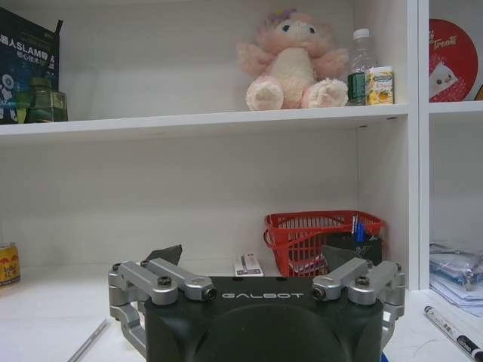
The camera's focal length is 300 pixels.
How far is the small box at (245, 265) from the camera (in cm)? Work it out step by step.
Physical size ~ 5.8 cm
Edge pixels: (234, 265), (259, 265)
Size in the image = 259 - 234 = 25 px
Distance from the camera = focal length * physical size / size in the image = 300 * 5.8 / 25 = 69.6 cm
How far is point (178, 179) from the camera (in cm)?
77.5
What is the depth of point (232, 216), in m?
0.78
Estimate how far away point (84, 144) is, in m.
0.77
